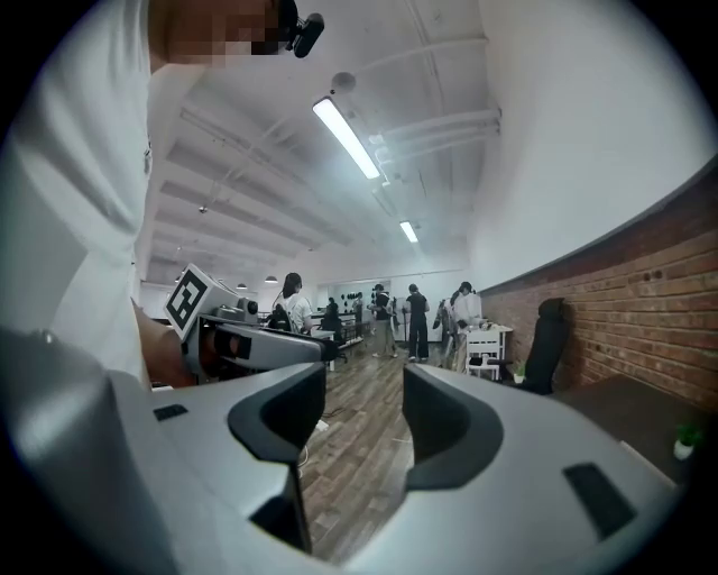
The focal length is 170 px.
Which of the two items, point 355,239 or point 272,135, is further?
point 355,239

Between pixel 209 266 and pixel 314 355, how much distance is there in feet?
22.639

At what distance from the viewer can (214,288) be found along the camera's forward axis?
0.147 m

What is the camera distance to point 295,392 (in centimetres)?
6.7

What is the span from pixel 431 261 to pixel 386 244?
55.23 inches

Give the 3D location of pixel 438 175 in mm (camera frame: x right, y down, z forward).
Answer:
(1145, -1665, 2283)

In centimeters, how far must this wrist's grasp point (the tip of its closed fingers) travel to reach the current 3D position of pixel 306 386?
3.8

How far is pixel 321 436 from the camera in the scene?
4.102 ft

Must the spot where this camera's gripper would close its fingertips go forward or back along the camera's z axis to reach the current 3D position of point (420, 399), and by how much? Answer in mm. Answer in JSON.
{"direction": "back", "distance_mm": 31}

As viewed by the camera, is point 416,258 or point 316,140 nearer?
point 316,140

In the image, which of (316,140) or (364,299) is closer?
(316,140)

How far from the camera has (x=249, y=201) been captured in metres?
2.908

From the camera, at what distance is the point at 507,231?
5.264 feet

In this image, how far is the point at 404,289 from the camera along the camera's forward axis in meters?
4.826

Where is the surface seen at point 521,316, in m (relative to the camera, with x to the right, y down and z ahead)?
(1.966, 0.430, 1.666)

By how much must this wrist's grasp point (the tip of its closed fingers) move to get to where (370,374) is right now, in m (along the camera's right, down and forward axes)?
(0.111, 1.588, 2.681)

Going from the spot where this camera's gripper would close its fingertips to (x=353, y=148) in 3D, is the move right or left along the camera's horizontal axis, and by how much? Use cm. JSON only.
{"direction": "left", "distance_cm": 11.4}

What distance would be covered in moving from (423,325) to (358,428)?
2.325 metres

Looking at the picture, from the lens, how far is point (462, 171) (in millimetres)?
2110

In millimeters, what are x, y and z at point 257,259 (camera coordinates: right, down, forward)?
(-3743, -770, 5306)

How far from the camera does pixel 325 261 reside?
5166 millimetres

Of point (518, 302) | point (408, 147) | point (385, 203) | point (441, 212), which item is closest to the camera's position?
point (408, 147)

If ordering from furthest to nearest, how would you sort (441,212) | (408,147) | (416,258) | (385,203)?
(416,258) > (441,212) > (385,203) > (408,147)

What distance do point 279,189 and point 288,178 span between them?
554 millimetres

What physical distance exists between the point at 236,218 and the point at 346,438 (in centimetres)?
442.2

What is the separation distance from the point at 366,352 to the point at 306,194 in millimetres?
3857

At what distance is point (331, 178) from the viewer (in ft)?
8.355
